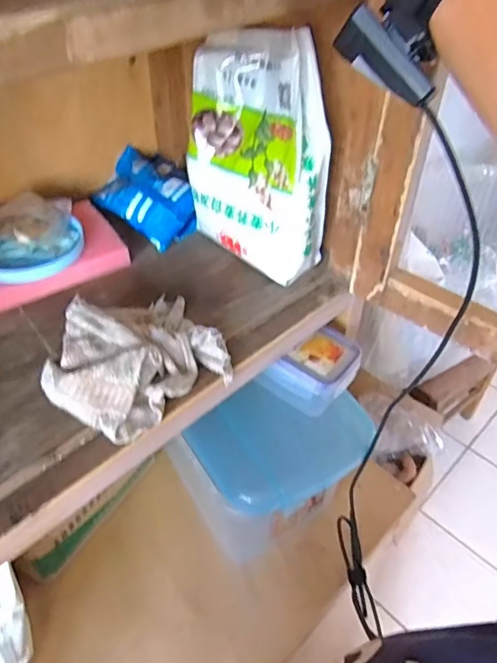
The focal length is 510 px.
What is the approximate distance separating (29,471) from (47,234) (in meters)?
0.29

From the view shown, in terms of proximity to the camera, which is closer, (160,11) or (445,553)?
(160,11)

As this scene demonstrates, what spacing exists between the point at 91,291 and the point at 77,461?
0.22m

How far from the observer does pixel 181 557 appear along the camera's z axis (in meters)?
0.64

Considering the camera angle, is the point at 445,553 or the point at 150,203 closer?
the point at 150,203

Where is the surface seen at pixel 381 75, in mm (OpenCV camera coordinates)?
(82, -159, 316)

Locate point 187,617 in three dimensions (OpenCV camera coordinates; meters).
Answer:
(-0.072, 0.336, 0.598)

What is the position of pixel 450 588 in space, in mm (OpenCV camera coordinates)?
(518, 657, 1303)

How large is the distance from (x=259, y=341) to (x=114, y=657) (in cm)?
39.7

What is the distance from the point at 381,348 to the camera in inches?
54.00

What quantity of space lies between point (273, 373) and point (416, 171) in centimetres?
25.2

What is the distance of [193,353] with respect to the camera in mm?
480

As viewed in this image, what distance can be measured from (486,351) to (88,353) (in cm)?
37.4

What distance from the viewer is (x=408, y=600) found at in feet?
4.24

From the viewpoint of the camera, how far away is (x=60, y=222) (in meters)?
0.59

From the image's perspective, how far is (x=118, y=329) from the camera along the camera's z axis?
0.46 m

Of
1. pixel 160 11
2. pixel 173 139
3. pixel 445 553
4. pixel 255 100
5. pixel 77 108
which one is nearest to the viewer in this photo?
pixel 160 11

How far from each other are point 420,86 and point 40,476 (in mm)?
387

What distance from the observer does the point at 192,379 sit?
1.524 feet

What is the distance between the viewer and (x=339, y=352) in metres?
0.57

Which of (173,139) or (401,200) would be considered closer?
(401,200)

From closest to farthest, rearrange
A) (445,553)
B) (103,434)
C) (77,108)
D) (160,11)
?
1. (160,11)
2. (103,434)
3. (77,108)
4. (445,553)

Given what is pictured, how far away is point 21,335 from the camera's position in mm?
514
